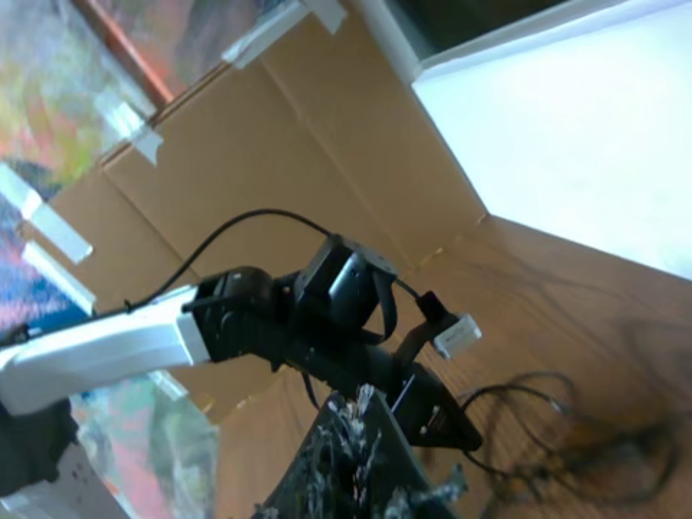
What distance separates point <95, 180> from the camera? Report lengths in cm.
Approximately 89.5 cm.
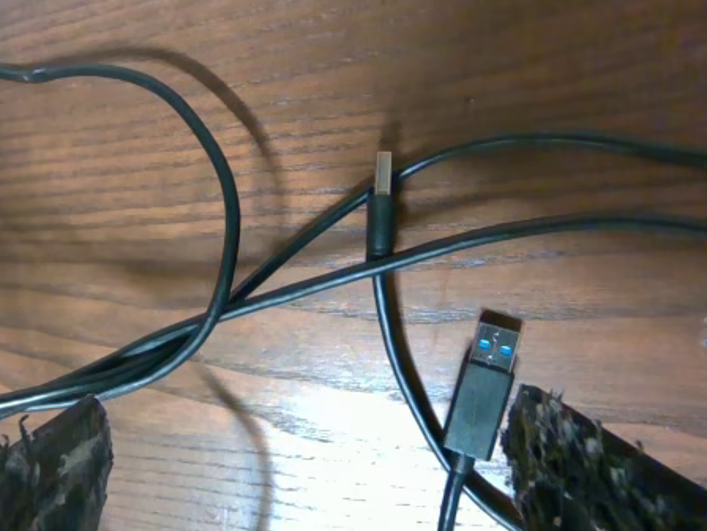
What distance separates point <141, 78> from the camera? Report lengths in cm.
Approximately 17.4 cm.
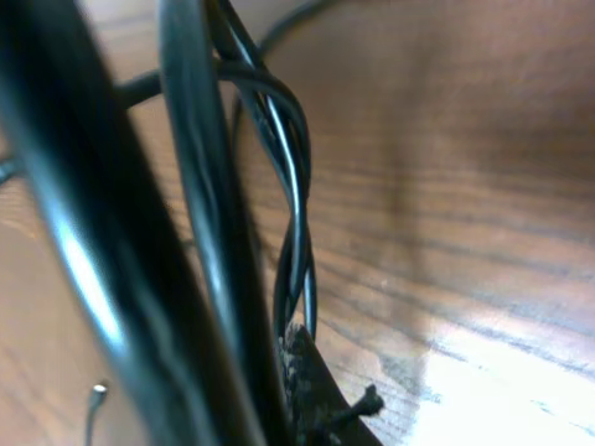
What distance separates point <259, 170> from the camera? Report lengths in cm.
Approximately 22.7 cm.
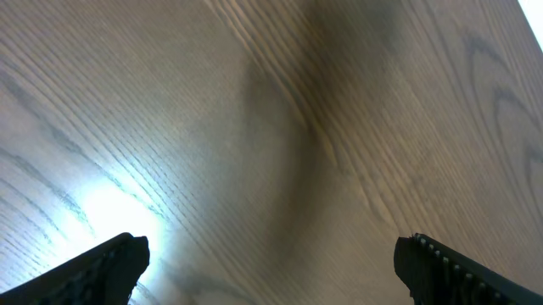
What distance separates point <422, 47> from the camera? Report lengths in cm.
Approximately 35.0 cm.
